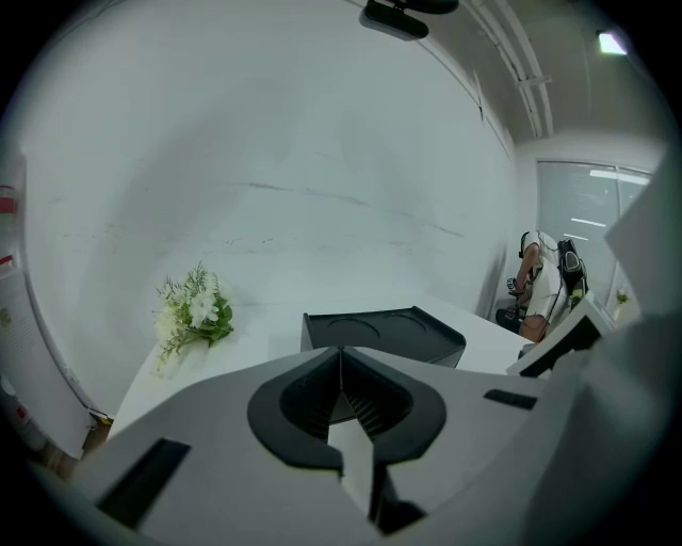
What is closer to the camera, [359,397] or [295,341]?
[359,397]

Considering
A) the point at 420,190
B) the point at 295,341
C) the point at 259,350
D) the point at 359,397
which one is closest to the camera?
the point at 359,397

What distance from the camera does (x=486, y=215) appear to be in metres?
0.850

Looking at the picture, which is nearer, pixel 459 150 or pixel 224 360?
pixel 224 360

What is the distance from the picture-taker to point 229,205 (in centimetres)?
31.7

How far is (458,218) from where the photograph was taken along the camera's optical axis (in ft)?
2.265

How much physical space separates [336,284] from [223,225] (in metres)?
0.346

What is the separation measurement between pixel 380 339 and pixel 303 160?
1.428 feet

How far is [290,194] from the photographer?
0.370 meters

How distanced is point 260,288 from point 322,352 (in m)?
0.362

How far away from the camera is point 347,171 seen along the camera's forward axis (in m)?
0.411

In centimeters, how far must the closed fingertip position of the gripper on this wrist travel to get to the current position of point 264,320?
30.9

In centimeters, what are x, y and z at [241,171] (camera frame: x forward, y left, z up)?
(30.6, 23.3, 23.4)

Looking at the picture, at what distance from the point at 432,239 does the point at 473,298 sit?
839 mm

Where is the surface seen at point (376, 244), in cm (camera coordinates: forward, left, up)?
(51.6, -11.7, 8.7)

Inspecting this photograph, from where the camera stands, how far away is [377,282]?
0.560 meters

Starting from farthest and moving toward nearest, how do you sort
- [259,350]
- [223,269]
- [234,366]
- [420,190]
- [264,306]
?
[420,190] > [264,306] > [223,269] > [259,350] > [234,366]

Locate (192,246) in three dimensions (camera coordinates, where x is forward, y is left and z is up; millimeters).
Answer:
(301, 354, 58)

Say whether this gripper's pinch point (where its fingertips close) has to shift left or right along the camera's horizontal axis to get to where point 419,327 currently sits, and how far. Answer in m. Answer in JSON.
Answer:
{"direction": "right", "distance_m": 0.134}

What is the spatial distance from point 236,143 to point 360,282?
0.524 m

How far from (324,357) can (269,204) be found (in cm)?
37.8

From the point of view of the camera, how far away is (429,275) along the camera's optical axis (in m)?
0.688

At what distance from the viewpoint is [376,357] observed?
0.291 ft

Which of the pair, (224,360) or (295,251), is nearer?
(224,360)

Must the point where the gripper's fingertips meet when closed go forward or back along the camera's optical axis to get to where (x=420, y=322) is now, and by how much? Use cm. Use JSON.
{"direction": "forward", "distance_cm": 17.5}

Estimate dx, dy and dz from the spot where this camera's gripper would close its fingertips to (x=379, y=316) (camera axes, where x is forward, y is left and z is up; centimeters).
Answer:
(18.8, -6.7, -3.3)

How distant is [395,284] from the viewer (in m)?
0.601
